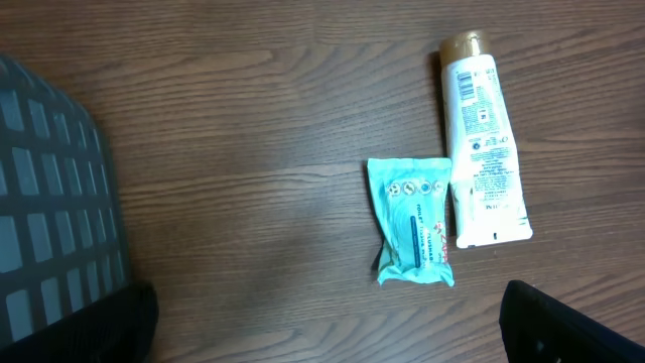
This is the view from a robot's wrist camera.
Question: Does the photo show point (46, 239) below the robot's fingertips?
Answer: No.

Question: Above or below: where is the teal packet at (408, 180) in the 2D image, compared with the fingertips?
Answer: Above.

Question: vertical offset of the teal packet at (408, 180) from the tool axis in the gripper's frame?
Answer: 6.9 cm down.

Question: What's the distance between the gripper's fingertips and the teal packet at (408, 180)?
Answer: Around 24.6 cm.

